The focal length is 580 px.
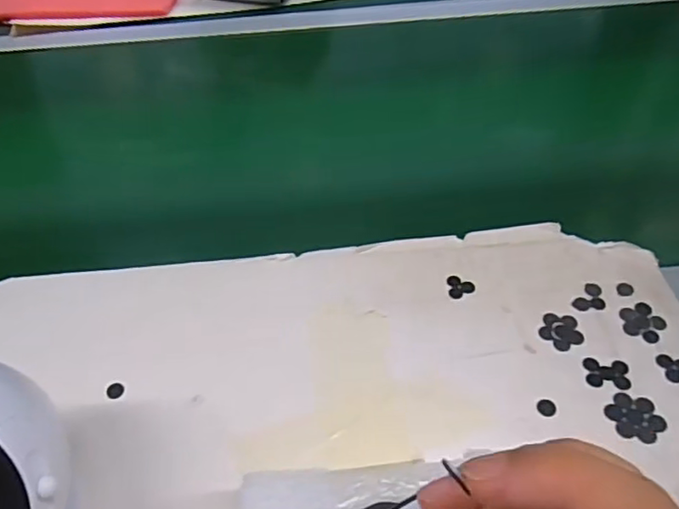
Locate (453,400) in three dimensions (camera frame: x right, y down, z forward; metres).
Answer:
(0.067, 0.086, 0.350)

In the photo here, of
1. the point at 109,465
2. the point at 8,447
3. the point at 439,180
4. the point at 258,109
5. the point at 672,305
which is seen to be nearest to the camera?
the point at 8,447

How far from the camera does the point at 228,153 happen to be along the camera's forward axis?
4.044ft

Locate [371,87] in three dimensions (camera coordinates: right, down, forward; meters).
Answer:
(0.073, -0.386, 1.316)

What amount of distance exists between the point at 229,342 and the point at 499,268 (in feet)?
0.63

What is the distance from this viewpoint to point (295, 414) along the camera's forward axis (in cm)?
34.2

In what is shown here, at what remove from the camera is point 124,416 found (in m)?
0.34

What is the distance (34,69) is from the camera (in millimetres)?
941

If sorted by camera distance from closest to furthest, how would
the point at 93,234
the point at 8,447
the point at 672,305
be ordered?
the point at 8,447, the point at 672,305, the point at 93,234

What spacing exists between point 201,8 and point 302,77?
0.54 metres

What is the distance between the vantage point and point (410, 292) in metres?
0.40

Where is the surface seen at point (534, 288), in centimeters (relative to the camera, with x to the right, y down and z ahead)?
(13.2, 2.2, 40.0)

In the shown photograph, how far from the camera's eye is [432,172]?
1.41 meters

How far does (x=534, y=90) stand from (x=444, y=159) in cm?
25.0

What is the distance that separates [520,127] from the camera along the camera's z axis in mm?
1348

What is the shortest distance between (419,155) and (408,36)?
0.902ft

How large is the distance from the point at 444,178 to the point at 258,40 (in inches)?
21.49

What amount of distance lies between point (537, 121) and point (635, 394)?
1.10m

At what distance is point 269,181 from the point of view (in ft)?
4.24

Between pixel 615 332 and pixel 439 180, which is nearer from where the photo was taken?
pixel 615 332

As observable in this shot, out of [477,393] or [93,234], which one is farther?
[93,234]

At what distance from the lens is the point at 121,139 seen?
1.08m
